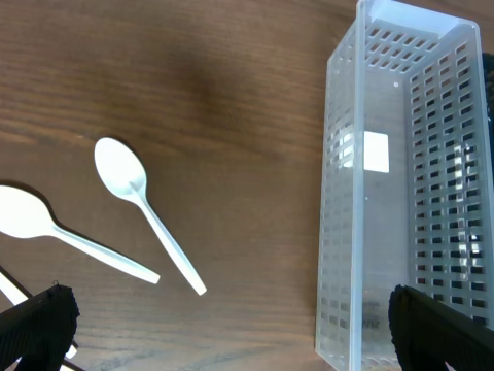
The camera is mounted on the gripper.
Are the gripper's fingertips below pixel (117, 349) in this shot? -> No.
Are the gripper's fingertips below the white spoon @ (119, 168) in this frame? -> Yes.
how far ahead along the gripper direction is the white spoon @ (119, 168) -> 22 cm forward.
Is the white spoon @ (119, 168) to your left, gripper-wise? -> yes
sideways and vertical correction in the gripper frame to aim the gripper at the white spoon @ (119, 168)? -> 10 cm left; 5 cm down.
